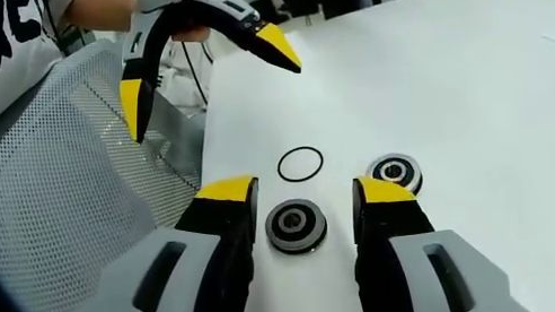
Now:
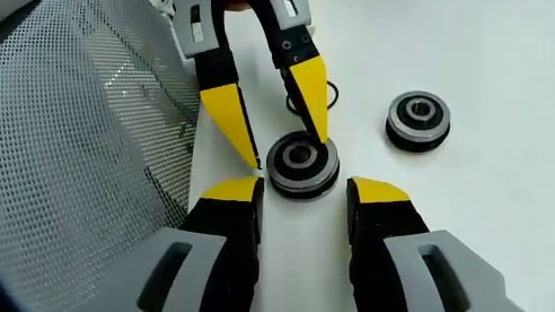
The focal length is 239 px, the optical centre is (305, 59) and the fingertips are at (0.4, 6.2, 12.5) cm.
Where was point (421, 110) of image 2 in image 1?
[394, 172]
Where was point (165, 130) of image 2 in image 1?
[172, 195]
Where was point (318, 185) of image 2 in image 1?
[310, 243]
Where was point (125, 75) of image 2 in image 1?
[130, 148]
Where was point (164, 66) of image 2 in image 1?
[162, 137]
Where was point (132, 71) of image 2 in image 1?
[135, 144]
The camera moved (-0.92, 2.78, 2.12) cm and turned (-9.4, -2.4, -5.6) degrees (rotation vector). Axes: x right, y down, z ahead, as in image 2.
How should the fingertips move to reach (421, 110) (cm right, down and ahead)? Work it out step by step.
Match in image 1: (394, 172)
Lens distortion: large, but it mostly cancels out here
Without the rotation = (394, 172) rotated by (9.4, 2.4, 5.6) degrees = (390, 136)
Parallax in x = 390 − 421 = -31 px
Pixels from centre = 390 − 305 = 85 px
Depth = (focal length × move right − pixels from centre × move ahead) ÷ parallax = (239 × (-0.92) − 85 × 2.12) ÷ (-31) = (-219.88 − 180.2) ÷ (-31) = -400.08 ÷ (-31) = 12.9 cm
Right of the camera ≈ 7.0 cm
Down from the camera ≈ 3.0 cm
Offset = (right, down, depth) − fingertips = (7.0, 3.0, 12.9) − (0.4, 6.2, 12.5) = (6.6, -3.2, 0.4) cm
Between the fingers? no
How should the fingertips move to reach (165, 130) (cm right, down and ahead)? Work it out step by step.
Match in image 1: (172, 195)
Lens distortion: too large to triangulate
Estimated depth ≈ 17.3 cm
Right of the camera ≈ -11.9 cm
Down from the camera ≈ 6.1 cm
Offset = (right, down, depth) − fingertips = (-11.9, 6.1, 17.3) − (0.4, 6.2, 12.5) = (-12.3, -0.1, 4.8) cm
Between the fingers? no
